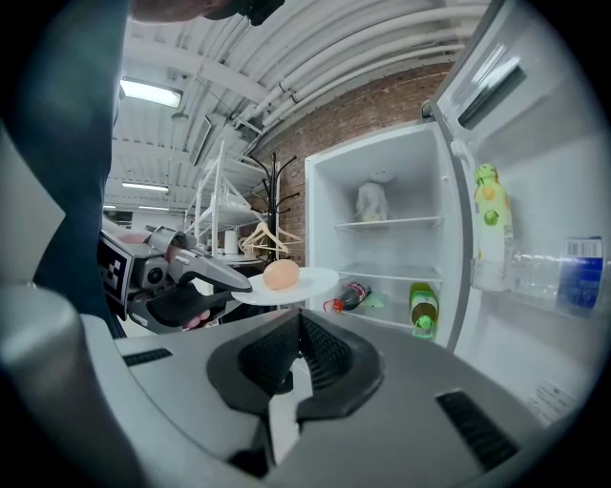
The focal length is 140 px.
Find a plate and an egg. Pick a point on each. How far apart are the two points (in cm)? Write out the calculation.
Plate: pixel (307, 282), depth ≈ 19.4 cm
Egg: pixel (281, 274), depth ≈ 18.8 cm
Difference in the image plane ≈ 3.8 cm
Depth difference = 19.4 - 18.8 = 0.6 cm
Straight-line distance = √(difference in the image plane² + depth difference²) = √(3.8² + 0.6²) = 3.8 cm
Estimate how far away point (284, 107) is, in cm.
113.5
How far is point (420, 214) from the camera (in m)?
0.601
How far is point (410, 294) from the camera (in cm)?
50.9
